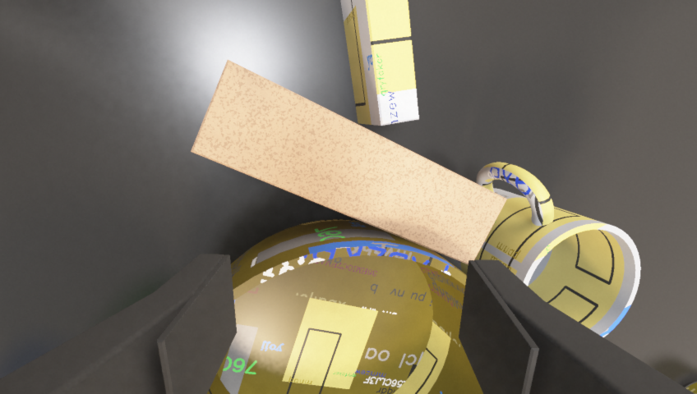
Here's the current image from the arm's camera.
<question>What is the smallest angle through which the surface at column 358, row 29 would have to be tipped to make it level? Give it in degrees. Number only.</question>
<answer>90</answer>
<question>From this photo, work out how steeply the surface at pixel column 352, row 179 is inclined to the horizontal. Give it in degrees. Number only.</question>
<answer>0</answer>
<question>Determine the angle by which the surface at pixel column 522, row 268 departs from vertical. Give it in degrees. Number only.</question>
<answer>0</answer>
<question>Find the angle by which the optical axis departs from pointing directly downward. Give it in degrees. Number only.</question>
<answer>18</answer>
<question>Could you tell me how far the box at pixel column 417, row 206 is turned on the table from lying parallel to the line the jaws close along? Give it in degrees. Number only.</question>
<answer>25</answer>
